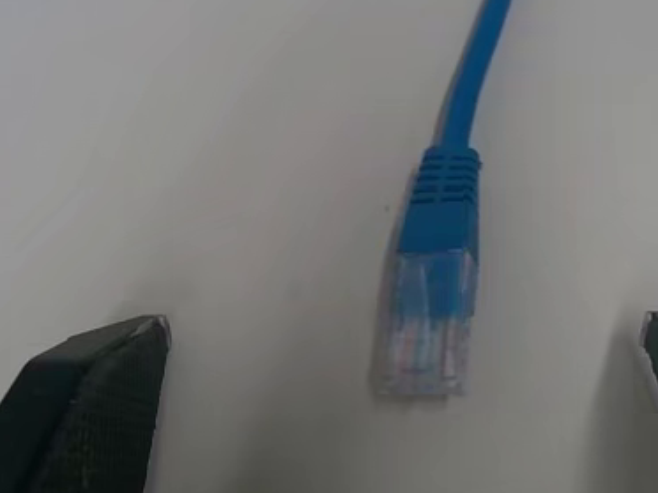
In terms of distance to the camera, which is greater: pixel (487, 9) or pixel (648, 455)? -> Pixel (487, 9) lies farther out.
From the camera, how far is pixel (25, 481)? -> Maybe 6.2 centimetres.
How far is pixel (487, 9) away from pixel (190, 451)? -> My estimate is 9.6 centimetres.
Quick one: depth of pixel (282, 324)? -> 10.4 centimetres from the camera.
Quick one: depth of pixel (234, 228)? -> 11.2 centimetres or so.
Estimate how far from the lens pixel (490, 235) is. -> Its depth is about 11.0 centimetres.
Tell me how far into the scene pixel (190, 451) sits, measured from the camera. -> It's roughly 9.6 centimetres from the lens.
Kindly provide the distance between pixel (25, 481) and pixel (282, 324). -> My estimate is 4.8 centimetres.
